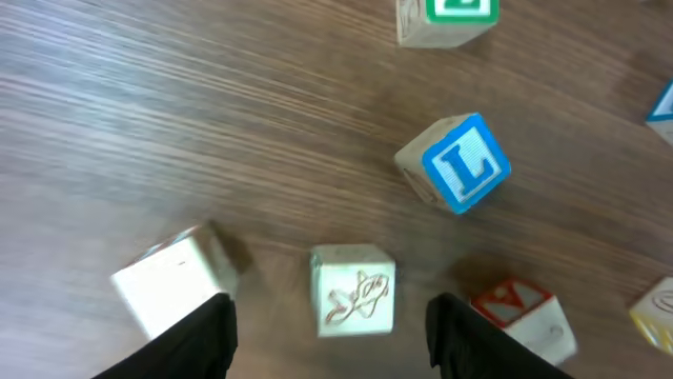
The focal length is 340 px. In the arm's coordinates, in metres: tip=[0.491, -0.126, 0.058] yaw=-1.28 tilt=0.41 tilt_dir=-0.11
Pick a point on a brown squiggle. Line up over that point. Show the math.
Brown squiggle: at (354, 296)
Going straight down, the gripper lands at: (318, 270)
Offset right in the image ≈ 0.015 m
Offset up in the image ≈ -0.011 m
Image right, in the arm's axes = (cos(yaw), sin(yaw)) = (cos(-1.28), sin(-1.28)) = (0.287, -0.958)
Image up, in the arm's axes = (-sin(yaw), cos(yaw)) = (0.958, 0.287)
Move = offset right · image right + offset up · image up = 0.015 · (0.287, -0.958) + (-0.011) · (0.958, 0.287) = (-0.006, -0.018) m
Goal = tip + move = (0.491, -0.126) + (-0.006, -0.018) = (0.485, -0.144) m
Distance to move = √((-0.006)² + (-0.018)²) = 0.019 m
Lined up before moving (within 0.02 m)? 0.019 < 0.02, so yes
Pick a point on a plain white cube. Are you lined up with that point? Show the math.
Plain white cube: at (172, 283)
Going straight down, the gripper lands at: (318, 270)
Offset right in the image ≈ -0.052 m
Offset up in the image ≈ -0.003 m
Image right, in the arm's axes = (cos(yaw), sin(yaw)) = (cos(-1.28), sin(-1.28)) = (0.287, -0.958)
Image up, in the arm's axes = (-sin(yaw), cos(yaw)) = (0.958, 0.287)
Move = offset right · image right + offset up · image up = -0.052 · (0.287, -0.958) + (-0.003) · (0.958, 0.287) = (-0.018, 0.049) m
Goal = tip + move = (0.491, -0.126) + (-0.018, 0.049) = (0.473, -0.077) m
Distance to move = √((-0.018)² + 0.049²) = 0.052 m
Lined up (within 0.02 m)? 0.052 ≥ 0.02, so no
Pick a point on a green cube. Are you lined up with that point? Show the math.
Green cube: at (447, 16)
Going straight down, the gripper lands at: (318, 270)
Offset right in the image ≈ 0.048 m
Offset up in the image ≈ 0.097 m
Image right, in the arm's axes = (cos(yaw), sin(yaw)) = (cos(-1.28), sin(-1.28)) = (0.287, -0.958)
Image up, in the arm's axes = (-sin(yaw), cos(yaw)) = (0.958, 0.287)
Move = offset right · image right + offset up · image up = 0.048 · (0.287, -0.958) + 0.097 · (0.958, 0.287) = (0.107, -0.018) m
Goal = tip + move = (0.491, -0.126) + (0.107, -0.018) = (0.598, -0.144) m
Distance to move = √(0.107² + (-0.018)²) = 0.109 m
Lined up (within 0.02 m)? 0.109 ≥ 0.02, so no
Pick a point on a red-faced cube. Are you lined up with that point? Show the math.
Red-faced cube: at (522, 315)
Going straight down, the gripper lands at: (318, 270)
Offset right in the image ≈ 0.090 m
Offset up in the image ≈ -0.024 m
Image right, in the arm's axes = (cos(yaw), sin(yaw)) = (cos(-1.28), sin(-1.28)) = (0.287, -0.958)
Image up, in the arm's axes = (-sin(yaw), cos(yaw)) = (0.958, 0.287)
Move = offset right · image right + offset up · image up = 0.090 · (0.287, -0.958) + (-0.024) · (0.958, 0.287) = (0.003, -0.093) m
Goal = tip + move = (0.491, -0.126) + (0.003, -0.093) = (0.494, -0.219) m
Distance to move = √(0.003² + (-0.093)²) = 0.093 m
Lined up (within 0.02 m)? 0.093 ≥ 0.02, so no
